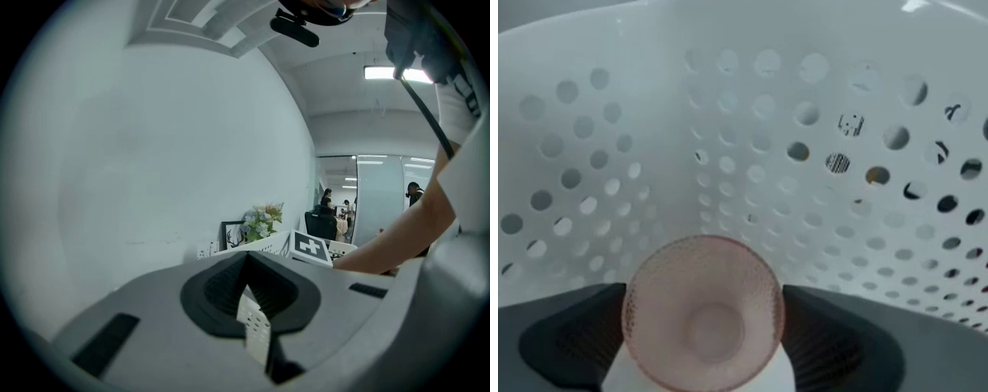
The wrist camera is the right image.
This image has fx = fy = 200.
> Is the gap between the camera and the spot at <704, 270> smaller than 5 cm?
no
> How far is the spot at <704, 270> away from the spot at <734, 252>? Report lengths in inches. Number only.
0.6
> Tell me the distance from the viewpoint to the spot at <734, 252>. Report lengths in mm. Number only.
96
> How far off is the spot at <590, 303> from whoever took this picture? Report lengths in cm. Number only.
5.3
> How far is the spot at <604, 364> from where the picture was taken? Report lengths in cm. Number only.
5.4
